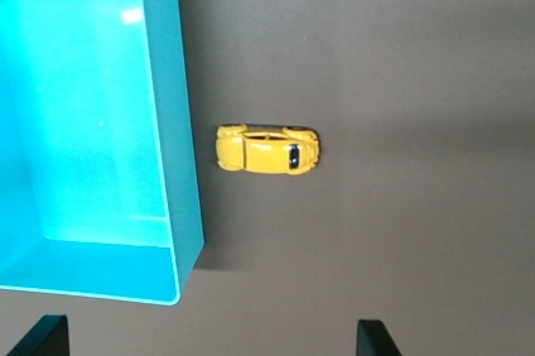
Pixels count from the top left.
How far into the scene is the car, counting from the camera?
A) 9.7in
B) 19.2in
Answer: B
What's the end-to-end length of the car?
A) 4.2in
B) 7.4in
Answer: A
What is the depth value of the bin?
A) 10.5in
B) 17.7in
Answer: B
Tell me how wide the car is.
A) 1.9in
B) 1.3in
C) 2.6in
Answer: A
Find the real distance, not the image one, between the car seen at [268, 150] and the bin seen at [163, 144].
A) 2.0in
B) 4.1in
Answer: B
